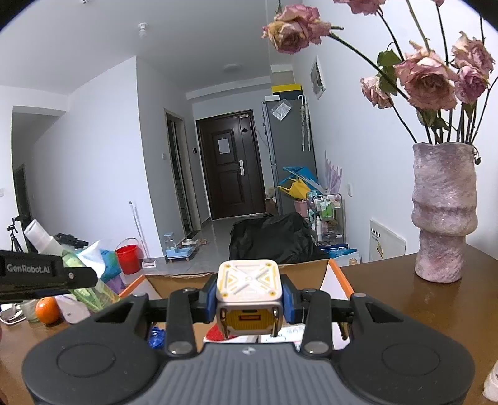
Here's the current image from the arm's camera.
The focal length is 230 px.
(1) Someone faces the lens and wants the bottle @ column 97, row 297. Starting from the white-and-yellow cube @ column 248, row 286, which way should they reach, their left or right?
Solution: right
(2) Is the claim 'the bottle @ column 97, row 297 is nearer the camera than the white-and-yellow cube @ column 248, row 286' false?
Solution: yes
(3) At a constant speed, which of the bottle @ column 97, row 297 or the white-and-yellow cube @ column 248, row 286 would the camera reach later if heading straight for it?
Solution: the bottle
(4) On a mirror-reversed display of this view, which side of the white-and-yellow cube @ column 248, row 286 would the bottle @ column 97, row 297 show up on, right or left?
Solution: right
